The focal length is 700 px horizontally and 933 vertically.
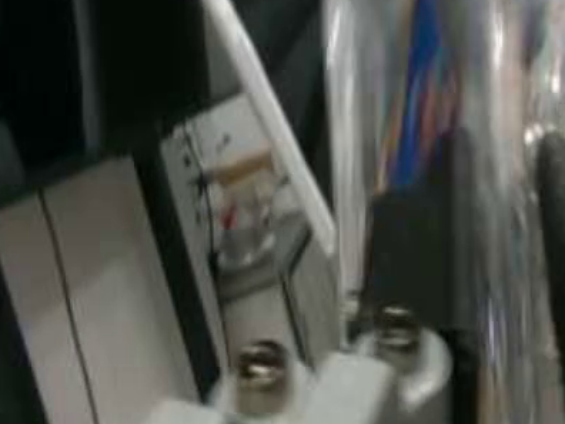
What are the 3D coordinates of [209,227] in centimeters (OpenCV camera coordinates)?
(-17.6, 3.0, 189.9)

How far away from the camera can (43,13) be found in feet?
3.103

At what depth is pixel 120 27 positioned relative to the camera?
1083 millimetres

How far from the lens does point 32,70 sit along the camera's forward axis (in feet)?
2.958

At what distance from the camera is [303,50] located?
3.818ft

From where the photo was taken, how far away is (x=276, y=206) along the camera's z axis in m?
2.167

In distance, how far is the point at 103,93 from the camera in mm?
1014

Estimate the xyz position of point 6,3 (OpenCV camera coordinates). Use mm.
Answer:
(-310, -183, 884)

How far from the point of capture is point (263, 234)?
190.5 centimetres

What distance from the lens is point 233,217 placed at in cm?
192.3

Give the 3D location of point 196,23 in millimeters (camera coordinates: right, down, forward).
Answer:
(-152, -263, 1344)

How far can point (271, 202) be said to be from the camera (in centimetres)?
217.9
